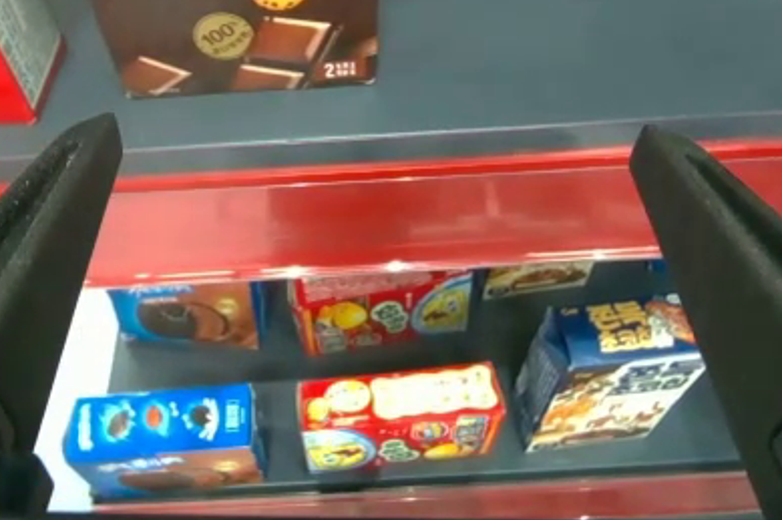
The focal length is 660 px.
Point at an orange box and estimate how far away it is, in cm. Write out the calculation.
Position in the image: (401, 416)
Endpoints: (302, 428), (504, 407)
Size in pixels = √((504 − 302)² + (428 − 407)²) = 203 px
Actual size ≈ 13.9 cm
Distance from the camera = focal length × actual size / size in pixels = 660 × 13.9 / 203 = 45.2 cm
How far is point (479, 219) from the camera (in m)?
0.217
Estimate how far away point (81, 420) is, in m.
0.452
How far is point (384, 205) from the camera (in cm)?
21.4
